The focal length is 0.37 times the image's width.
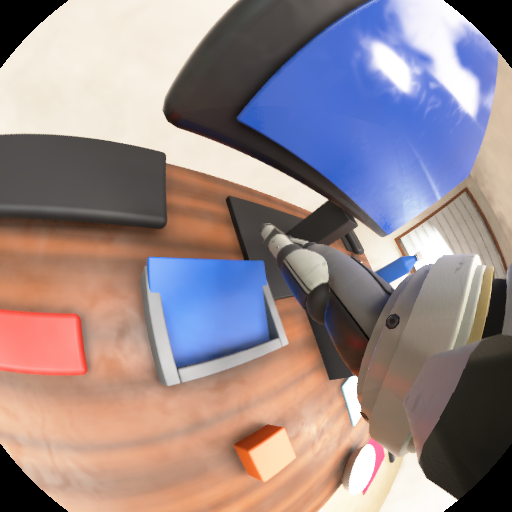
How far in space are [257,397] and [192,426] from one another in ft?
0.262

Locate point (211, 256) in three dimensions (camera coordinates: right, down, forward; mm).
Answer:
(-55, 1, 233)

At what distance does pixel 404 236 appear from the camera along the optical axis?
2.363 meters

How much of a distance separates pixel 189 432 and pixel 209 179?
35.4 centimetres

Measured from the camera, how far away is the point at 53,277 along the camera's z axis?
99 mm

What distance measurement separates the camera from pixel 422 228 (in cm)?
213.0

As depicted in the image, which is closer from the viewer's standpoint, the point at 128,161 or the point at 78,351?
the point at 78,351

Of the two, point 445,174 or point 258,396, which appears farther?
point 445,174

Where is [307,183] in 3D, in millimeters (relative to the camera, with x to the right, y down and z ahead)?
(50, -70, 171)

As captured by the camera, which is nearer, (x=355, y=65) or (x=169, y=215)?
(x=355, y=65)

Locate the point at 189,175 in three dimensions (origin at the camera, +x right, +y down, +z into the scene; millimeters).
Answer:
(-109, -132, 283)

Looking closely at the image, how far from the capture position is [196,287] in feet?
0.541

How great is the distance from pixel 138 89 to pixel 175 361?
46.87 inches

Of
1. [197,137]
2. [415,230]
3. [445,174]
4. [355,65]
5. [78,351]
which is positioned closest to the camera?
[355,65]

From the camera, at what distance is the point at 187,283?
6.29 inches

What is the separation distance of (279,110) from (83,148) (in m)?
0.237

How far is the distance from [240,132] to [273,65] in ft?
0.157

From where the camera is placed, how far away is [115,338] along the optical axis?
4.71 inches

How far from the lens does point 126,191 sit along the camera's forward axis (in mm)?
163

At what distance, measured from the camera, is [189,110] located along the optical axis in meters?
0.078

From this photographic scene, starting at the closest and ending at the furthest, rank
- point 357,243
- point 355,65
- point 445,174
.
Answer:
1. point 355,65
2. point 445,174
3. point 357,243

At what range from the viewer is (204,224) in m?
0.252

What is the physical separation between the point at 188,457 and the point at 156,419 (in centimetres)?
4.9
